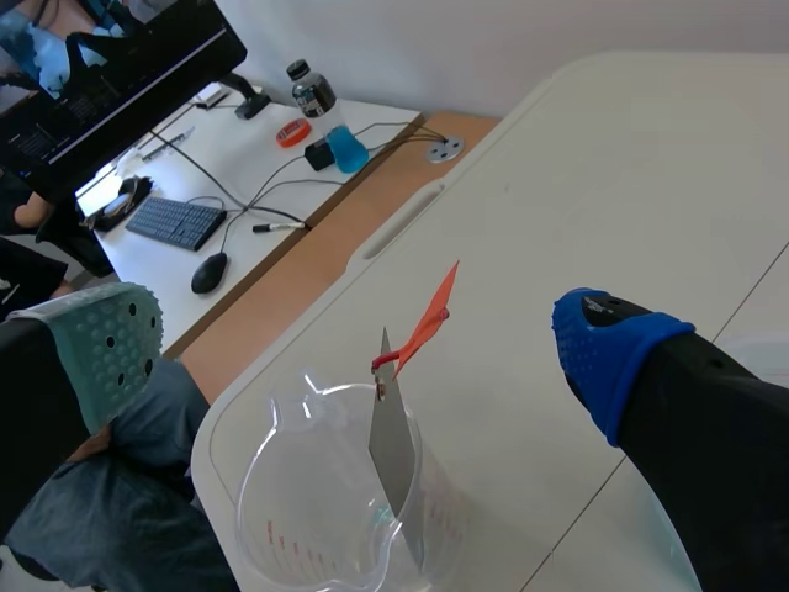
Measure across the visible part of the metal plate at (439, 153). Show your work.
Actual size: about 7.2 cm
Edges: (427, 157), (463, 142)
Apparent size = sqrt((463 - 427)^2 + (157 - 142)^2) = 39 px
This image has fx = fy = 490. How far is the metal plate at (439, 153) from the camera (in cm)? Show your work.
Depth = focal length * actual size / apparent size = 490 * 7.2 / 39 = 90.5 cm
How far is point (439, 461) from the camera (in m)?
0.29
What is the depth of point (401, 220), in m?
0.46
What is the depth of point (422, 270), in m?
0.40
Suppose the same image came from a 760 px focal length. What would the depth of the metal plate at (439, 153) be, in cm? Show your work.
Depth = focal length * actual size / apparent size = 760 * 7.2 / 39 = 140.3 cm
